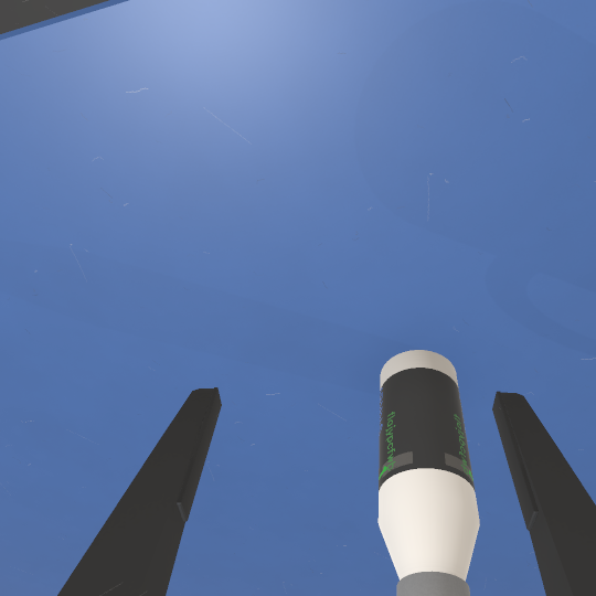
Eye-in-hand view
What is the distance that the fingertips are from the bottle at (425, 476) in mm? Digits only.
116
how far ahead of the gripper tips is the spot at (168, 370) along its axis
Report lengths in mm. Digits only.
140
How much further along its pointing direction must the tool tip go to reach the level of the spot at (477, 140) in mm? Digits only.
130
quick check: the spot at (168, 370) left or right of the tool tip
left
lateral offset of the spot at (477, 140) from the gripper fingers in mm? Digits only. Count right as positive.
52
